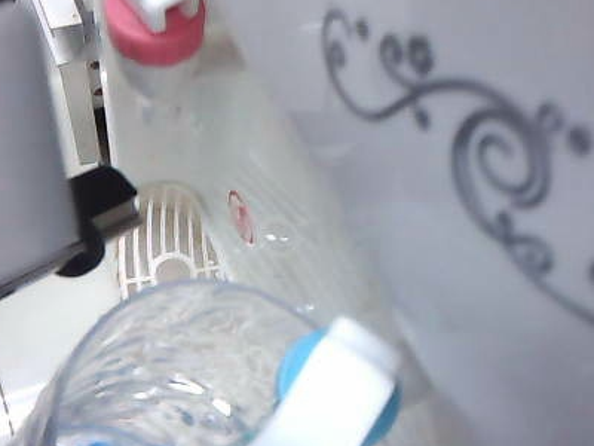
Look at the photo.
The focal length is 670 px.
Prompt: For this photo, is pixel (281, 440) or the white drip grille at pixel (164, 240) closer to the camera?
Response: Pretty sure it's pixel (281, 440).

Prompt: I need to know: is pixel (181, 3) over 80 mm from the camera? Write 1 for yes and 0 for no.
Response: 1

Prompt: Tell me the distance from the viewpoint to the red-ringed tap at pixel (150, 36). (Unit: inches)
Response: Around 6.6 in.

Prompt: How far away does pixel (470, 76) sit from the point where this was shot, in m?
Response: About 0.070 m.

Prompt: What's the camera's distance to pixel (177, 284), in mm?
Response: Approximately 151 mm.

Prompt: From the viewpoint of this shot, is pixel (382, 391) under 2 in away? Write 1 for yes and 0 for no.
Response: 0

